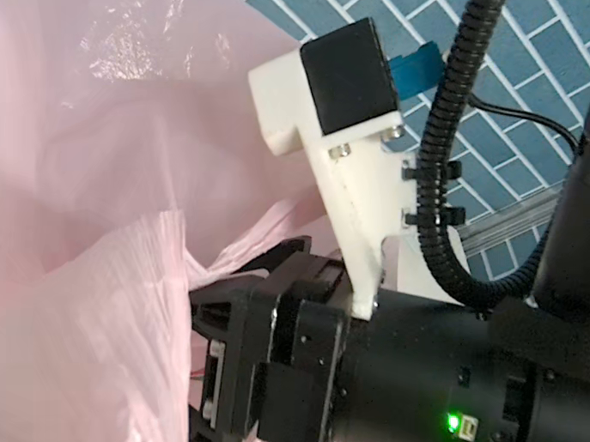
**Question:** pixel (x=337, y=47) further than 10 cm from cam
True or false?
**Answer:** True.

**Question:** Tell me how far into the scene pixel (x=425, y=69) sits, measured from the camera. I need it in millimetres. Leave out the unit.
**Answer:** 197

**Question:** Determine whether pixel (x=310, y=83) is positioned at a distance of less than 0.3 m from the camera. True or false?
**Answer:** True.

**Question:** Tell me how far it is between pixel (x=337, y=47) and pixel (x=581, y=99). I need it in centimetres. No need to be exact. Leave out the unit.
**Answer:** 78

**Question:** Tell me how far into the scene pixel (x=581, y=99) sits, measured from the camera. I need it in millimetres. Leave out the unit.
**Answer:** 876

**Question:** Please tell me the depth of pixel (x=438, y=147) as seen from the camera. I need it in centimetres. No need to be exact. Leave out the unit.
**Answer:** 19

